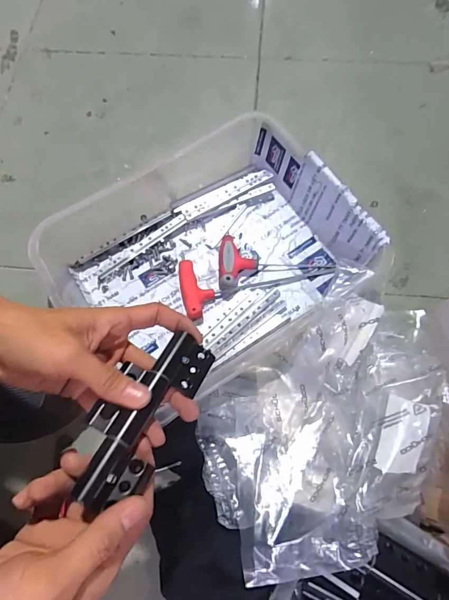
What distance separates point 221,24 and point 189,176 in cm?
27.3

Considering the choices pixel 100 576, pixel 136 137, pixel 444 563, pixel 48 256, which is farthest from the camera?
pixel 136 137

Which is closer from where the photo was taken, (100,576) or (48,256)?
(100,576)

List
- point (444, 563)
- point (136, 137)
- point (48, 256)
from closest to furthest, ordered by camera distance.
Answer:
point (444, 563) < point (48, 256) < point (136, 137)

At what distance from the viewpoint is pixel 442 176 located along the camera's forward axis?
508 mm

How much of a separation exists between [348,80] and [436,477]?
1.730 feet

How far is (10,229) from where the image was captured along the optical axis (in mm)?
549

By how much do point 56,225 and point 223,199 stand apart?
0.693 ft

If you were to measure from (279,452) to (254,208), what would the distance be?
0.309m

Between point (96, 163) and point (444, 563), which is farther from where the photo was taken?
point (96, 163)

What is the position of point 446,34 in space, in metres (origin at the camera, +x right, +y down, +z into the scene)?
(0.330, -0.395, 0.579)

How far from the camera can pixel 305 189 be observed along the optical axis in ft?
1.587

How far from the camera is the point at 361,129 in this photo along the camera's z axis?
21.56 inches

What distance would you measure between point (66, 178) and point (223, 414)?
1.346 feet

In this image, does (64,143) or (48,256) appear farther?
(64,143)

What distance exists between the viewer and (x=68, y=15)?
27.05 inches

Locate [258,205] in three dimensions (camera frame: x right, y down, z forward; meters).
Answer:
(0.046, -0.127, 0.521)

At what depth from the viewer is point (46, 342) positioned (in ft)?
0.854

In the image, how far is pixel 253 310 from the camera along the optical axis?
0.471m

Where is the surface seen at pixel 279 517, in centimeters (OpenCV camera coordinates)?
(4.6, 18.0, 32.3)

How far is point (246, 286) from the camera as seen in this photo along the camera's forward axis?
48.3cm

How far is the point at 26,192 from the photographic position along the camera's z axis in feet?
1.853

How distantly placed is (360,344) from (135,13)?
658 millimetres
